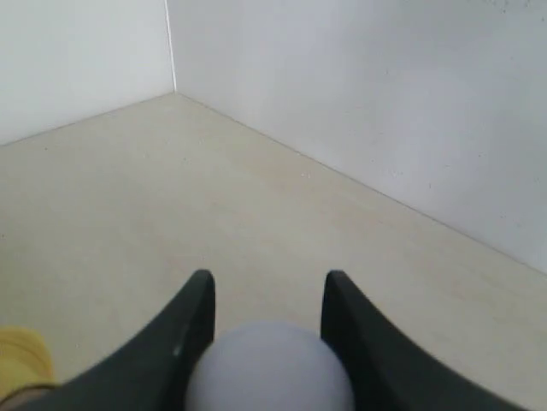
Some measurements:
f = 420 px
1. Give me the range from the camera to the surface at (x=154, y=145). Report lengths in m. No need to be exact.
Approx. 0.74m
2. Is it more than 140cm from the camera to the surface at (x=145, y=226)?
Nope
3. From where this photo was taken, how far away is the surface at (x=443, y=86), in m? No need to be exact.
Approx. 0.51m
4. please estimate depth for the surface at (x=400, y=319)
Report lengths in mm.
Approx. 442mm
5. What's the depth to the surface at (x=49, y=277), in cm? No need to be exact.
Approx. 47cm
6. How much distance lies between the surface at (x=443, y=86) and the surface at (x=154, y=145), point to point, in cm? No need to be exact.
Approx. 47cm
